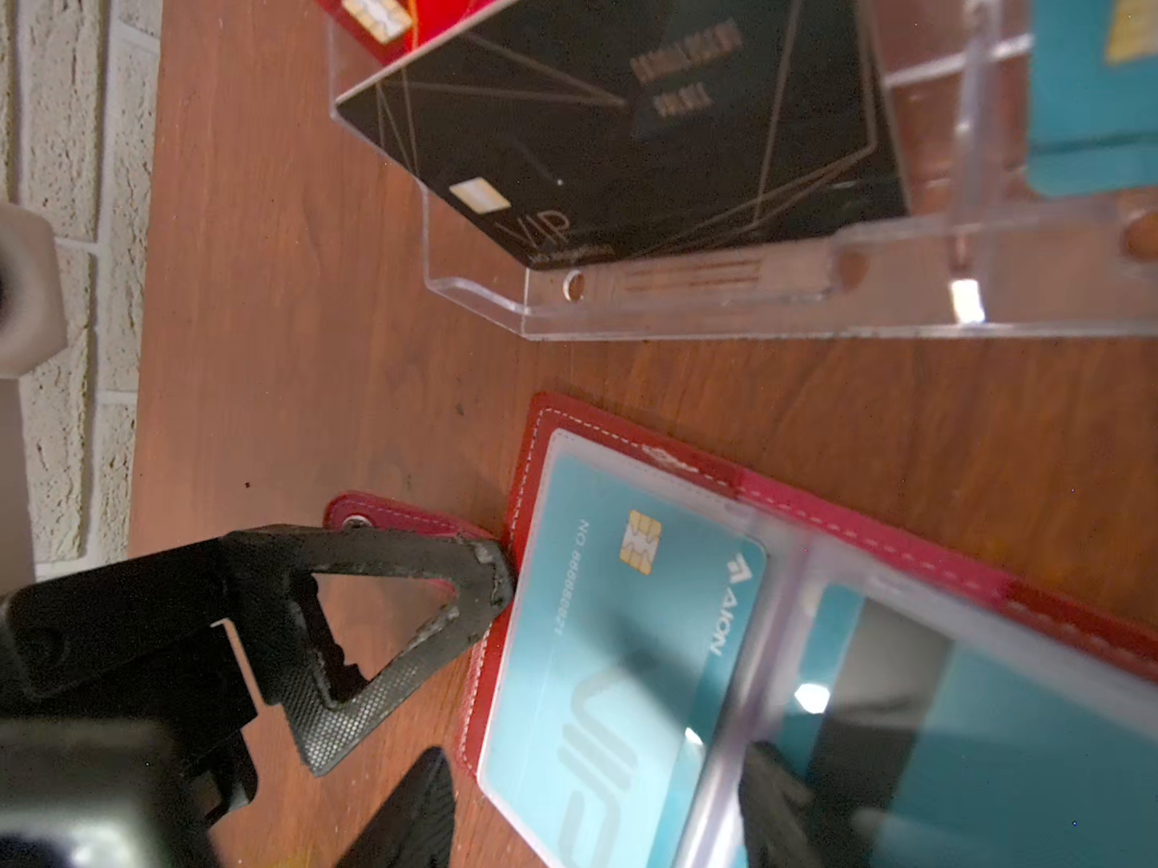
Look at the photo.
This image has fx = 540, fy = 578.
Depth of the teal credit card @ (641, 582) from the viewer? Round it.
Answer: 11cm
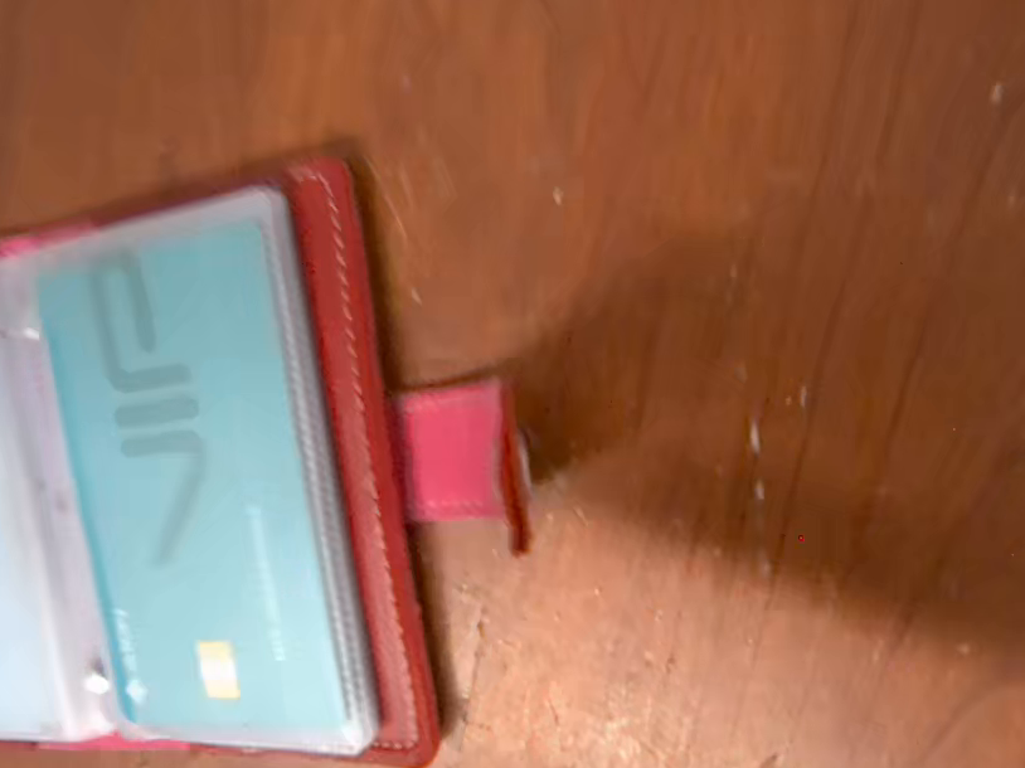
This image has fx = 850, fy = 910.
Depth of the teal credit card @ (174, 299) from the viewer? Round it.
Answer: 15cm
